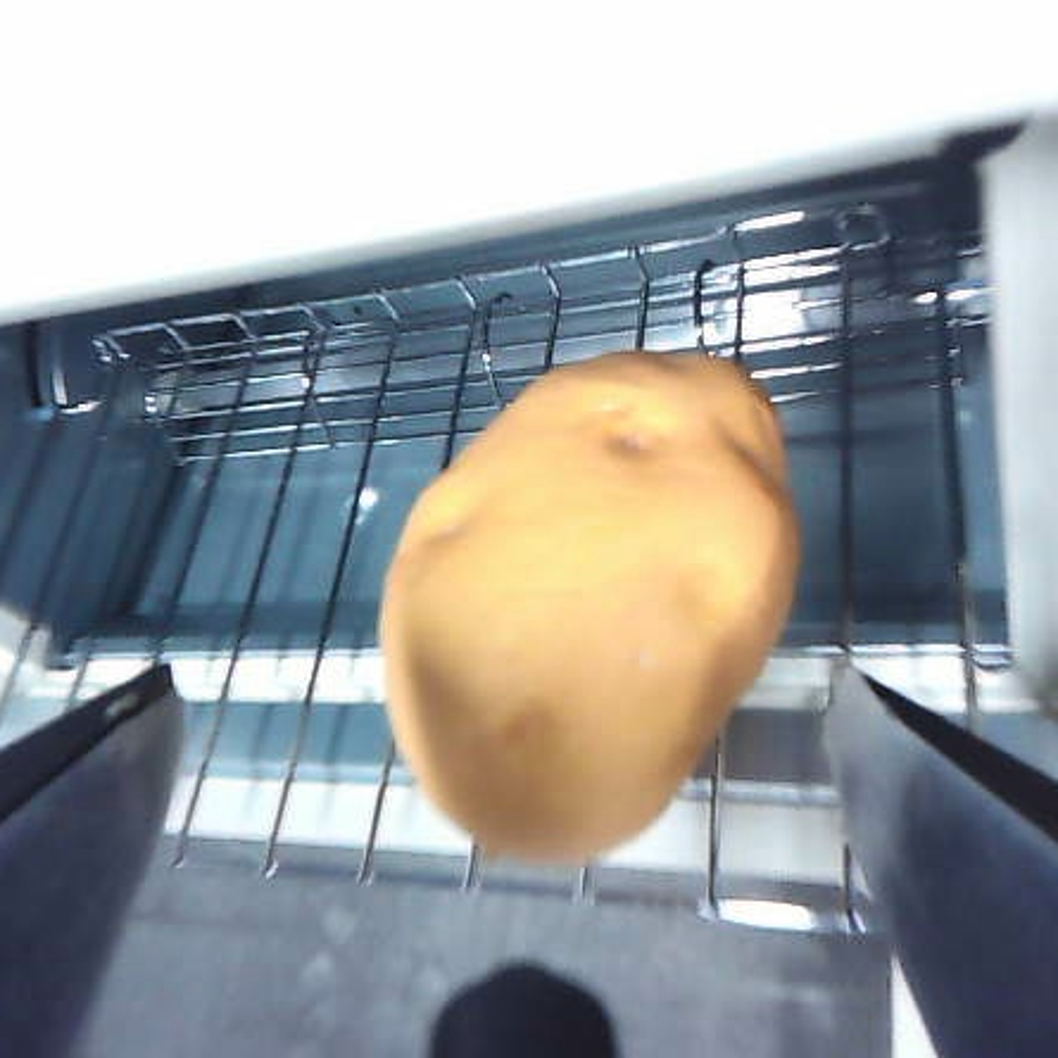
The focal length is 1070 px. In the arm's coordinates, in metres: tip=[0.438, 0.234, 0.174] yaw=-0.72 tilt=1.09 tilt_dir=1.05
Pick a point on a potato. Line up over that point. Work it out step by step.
Potato: at (588, 595)
Spot straight below the gripper: (556, 756)
Error right in the image ≈ 0.008 m
Error up in the image ≈ 0.019 m
Image right, in the arm's axes = (cos(yaw), sin(yaw)) = (cos(-0.72), sin(-0.72)) = (0.752, -0.659)
Image up, in the arm's axes = (-sin(yaw), cos(yaw)) = (0.659, 0.752)
Move = error right * image right + error up * image up = 0.008 * (0.752, -0.659) + 0.019 * (0.659, 0.752) = (0.019, 0.009) m
New position = tip + move = (0.438, 0.234) + (0.019, 0.009) = (0.457, 0.243) m
Length of the move = sqrt(0.019^2 + 0.009^2) = 0.021 m
Lined up before the move (within 0.02 m)? 0.021 >= 0.02, so no
